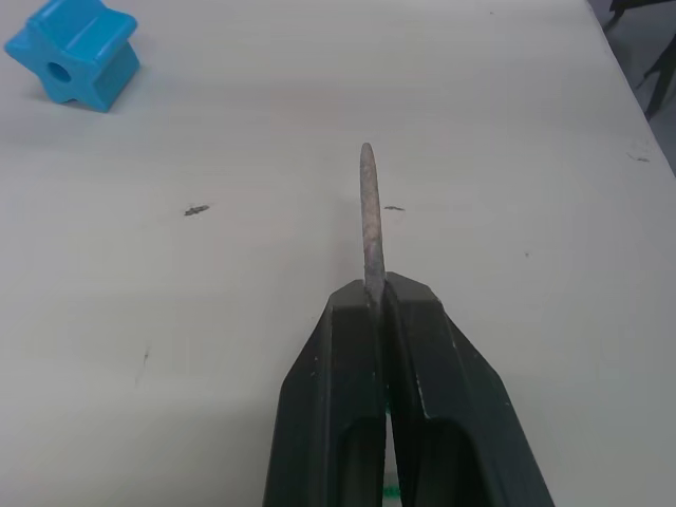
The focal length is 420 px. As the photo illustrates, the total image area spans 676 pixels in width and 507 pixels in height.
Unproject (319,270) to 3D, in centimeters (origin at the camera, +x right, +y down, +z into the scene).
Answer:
(-0.5, 0.5, 12.0)

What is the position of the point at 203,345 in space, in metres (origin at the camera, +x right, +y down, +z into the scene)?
(-0.035, 0.024, 0.107)

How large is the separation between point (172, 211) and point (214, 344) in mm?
47

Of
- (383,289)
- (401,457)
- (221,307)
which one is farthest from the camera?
(221,307)

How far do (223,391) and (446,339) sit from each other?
6.0cm

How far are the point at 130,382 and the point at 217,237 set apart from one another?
0.05 meters

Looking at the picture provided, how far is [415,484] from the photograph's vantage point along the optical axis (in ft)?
0.20

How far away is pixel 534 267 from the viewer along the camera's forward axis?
12.6cm

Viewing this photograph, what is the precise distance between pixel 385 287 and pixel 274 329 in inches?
1.43

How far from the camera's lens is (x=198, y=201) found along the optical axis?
132 millimetres

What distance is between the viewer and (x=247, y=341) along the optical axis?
0.11 metres

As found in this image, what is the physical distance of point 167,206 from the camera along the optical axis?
130 mm

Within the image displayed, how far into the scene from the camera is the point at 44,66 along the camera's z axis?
0.448 feet

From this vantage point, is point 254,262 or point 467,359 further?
point 254,262

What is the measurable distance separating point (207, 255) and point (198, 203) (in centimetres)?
2.0

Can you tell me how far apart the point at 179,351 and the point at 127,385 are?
0.046ft

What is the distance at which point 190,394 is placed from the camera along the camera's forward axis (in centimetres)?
10.1

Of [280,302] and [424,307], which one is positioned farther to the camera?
[280,302]

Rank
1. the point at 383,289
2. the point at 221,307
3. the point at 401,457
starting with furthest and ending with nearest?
the point at 221,307 → the point at 383,289 → the point at 401,457

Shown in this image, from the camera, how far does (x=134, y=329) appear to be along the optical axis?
4.30 inches

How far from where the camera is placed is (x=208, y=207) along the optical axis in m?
0.13

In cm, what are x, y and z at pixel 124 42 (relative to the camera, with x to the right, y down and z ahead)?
(-7.5, -7.4, 14.5)

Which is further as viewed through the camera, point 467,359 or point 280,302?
point 280,302
